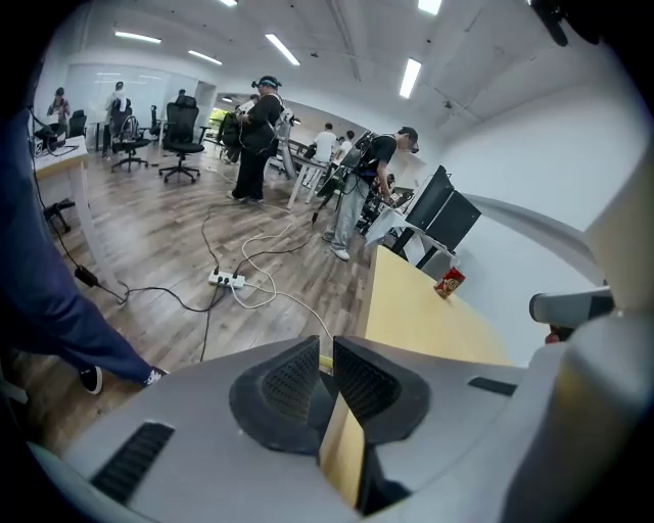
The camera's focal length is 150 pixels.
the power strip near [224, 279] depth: 0.87 m
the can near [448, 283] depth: 0.36 m
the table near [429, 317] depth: 0.27 m
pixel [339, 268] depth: 1.61 m
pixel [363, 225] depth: 3.03 m
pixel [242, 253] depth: 1.15 m
